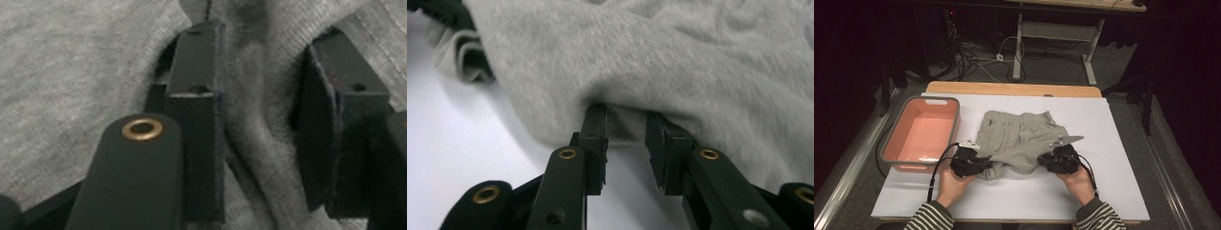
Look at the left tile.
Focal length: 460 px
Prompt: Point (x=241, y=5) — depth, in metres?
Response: It's 0.102m away.

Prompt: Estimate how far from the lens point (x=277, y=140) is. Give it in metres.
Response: Roughly 0.093m.

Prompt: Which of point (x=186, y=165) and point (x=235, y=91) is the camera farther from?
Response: Probably point (x=235, y=91).

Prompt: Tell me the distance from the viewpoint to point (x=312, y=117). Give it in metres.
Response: Roughly 0.085m.

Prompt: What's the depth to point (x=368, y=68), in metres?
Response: Point (x=368, y=68) sits about 0.081m away.

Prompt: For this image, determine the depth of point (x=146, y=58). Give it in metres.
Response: Maybe 0.092m.

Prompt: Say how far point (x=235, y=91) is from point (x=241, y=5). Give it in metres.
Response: Roughly 0.021m in a straight line.

